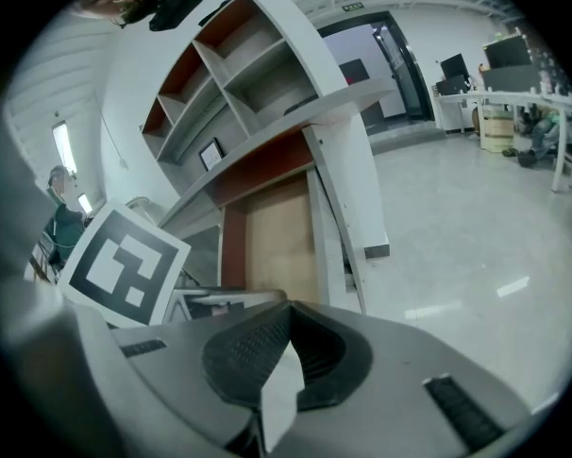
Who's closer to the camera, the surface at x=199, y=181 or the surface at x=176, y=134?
The surface at x=199, y=181.
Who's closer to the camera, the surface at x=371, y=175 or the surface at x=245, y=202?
The surface at x=245, y=202.
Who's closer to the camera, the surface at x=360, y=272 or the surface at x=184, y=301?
The surface at x=184, y=301.
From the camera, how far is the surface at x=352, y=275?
Around 27.5cm.
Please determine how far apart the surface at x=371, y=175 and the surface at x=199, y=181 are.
Around 56.1cm.
